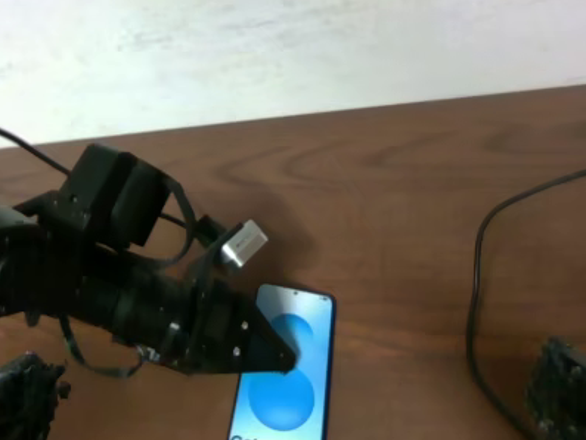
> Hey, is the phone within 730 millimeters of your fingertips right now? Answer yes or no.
Yes.
